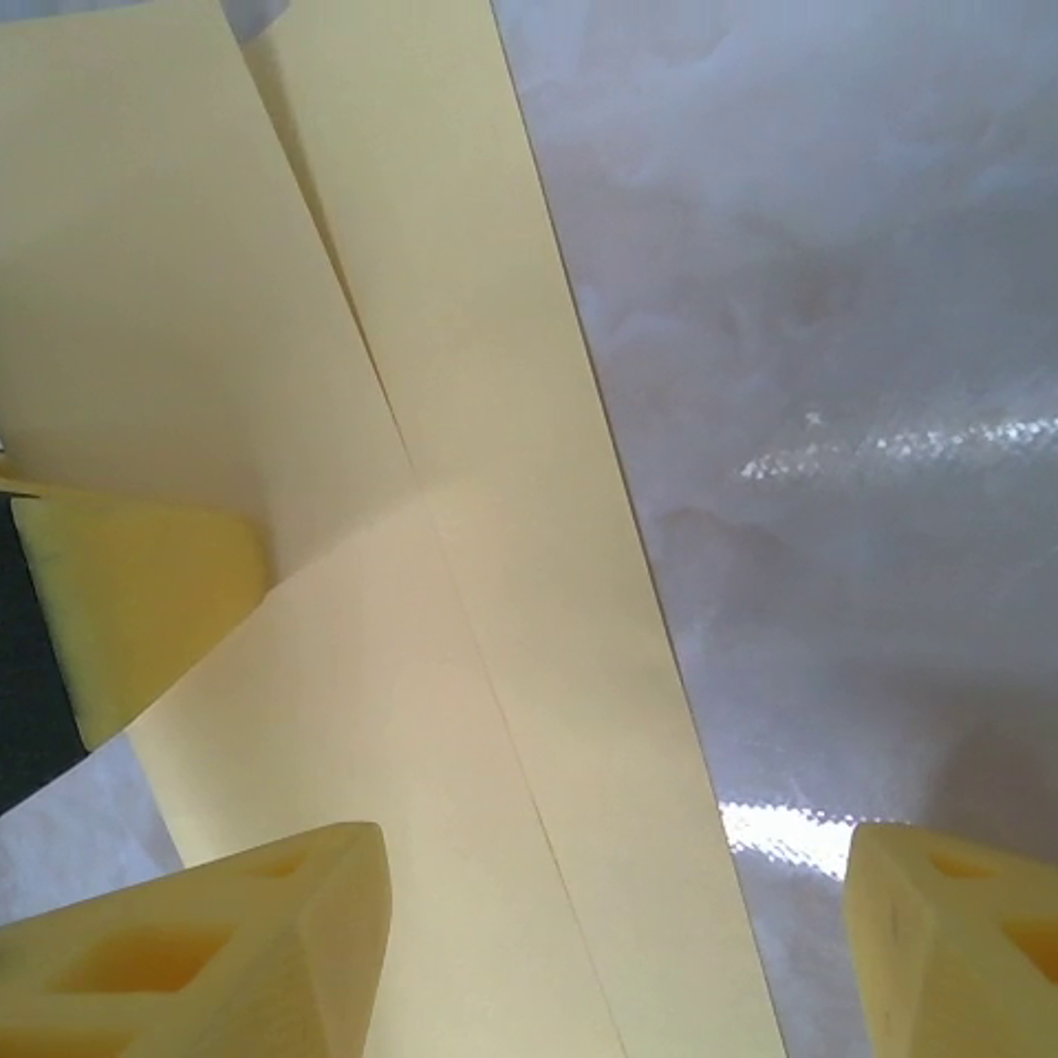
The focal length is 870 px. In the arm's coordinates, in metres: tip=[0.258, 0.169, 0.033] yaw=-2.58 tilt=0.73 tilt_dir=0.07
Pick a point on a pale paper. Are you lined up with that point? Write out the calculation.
Pale paper: pixel (389, 98)
Going straight down, the gripper lands at: (738, 788)
Offset right in the picture ≈ -0.061 m
Offset up in the picture ≈ 0.099 m
Picture right, in the arm's axes = (cos(yaw), sin(yaw)) = (cos(-2.58), sin(-2.58)) = (-0.846, -0.533)
Picture up, in the arm's axes = (-sin(yaw), cos(yaw)) = (0.533, -0.846)
Move = offset right * picture right + offset up * picture up = -0.061 * (-0.846, -0.533) + 0.099 * (0.533, -0.846) = (0.104, -0.051) m
New position = tip + move = (0.258, 0.169) + (0.104, -0.051) = (0.362, 0.118) m
Distance to move = sqrt(0.104^2 + (-0.051)^2) = 0.116 m
Lined up (within 0.02 m)? 0.116 >= 0.02, so no
